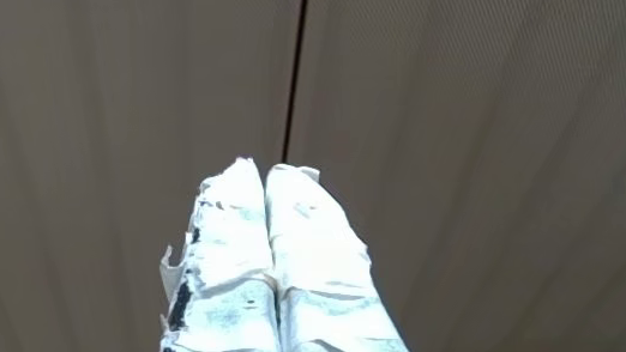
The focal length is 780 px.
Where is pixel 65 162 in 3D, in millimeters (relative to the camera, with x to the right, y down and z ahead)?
(-134, -8, 411)

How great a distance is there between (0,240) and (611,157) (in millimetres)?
356

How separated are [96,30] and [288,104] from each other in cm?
10.2

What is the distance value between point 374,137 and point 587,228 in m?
0.171

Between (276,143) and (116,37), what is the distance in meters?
0.107

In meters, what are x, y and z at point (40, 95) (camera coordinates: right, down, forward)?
(-0.133, -0.040, 0.370)

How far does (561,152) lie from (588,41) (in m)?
0.081

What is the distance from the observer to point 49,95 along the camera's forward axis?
371mm

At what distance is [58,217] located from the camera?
448mm

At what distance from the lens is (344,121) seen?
410 millimetres

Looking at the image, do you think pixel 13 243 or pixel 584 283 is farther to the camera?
pixel 584 283

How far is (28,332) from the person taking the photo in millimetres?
559

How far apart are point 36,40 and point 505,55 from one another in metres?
0.215

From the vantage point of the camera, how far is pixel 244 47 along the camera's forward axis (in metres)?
0.361

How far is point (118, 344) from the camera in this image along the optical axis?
0.585 metres

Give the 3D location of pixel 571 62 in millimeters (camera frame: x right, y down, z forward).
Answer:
(119, -52, 395)

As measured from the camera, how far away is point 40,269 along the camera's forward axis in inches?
19.34

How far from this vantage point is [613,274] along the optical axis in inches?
22.14

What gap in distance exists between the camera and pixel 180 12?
13.45 inches
